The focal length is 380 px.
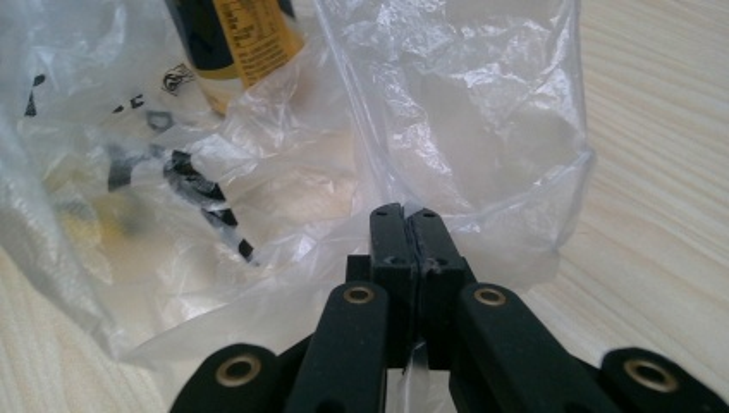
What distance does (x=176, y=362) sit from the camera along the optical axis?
121mm

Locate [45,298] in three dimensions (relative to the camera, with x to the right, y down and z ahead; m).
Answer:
(-0.122, 0.035, 0.142)

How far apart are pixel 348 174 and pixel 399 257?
0.096 m

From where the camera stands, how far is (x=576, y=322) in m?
0.139

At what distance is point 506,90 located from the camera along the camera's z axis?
189 millimetres

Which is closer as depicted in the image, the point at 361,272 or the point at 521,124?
the point at 361,272

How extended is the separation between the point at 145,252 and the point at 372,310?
132 mm

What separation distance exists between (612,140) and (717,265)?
68mm

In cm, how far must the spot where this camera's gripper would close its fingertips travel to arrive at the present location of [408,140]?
7.1

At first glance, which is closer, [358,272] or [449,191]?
[358,272]

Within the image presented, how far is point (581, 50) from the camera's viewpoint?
0.704ft

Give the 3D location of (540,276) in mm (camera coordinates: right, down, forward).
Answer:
(67, 27, 142)

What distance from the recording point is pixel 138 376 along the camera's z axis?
0.118 m

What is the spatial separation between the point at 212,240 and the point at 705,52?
281 millimetres

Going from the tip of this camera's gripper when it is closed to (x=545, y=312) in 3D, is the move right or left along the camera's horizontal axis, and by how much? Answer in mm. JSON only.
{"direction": "right", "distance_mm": 61}

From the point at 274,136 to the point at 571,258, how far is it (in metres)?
0.140

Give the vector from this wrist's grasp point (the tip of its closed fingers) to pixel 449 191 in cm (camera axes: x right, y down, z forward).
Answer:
(2.9, -1.3, 5.2)

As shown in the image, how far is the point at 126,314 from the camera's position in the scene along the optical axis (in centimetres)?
13.8

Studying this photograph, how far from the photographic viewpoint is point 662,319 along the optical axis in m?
0.138

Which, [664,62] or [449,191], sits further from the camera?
[664,62]

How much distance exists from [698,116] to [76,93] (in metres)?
0.332

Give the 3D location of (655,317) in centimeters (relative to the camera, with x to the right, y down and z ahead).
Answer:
(10.9, 4.2, 13.9)

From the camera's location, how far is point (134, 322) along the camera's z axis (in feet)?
0.439

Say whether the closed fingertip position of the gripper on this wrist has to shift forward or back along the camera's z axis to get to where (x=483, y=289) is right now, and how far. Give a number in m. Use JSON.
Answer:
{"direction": "back", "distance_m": 0.041}

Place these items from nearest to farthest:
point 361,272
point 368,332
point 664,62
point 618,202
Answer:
1. point 368,332
2. point 361,272
3. point 618,202
4. point 664,62

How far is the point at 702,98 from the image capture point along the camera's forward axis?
19.2 cm

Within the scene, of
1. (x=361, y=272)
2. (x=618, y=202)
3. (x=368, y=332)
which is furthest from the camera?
(x=618, y=202)
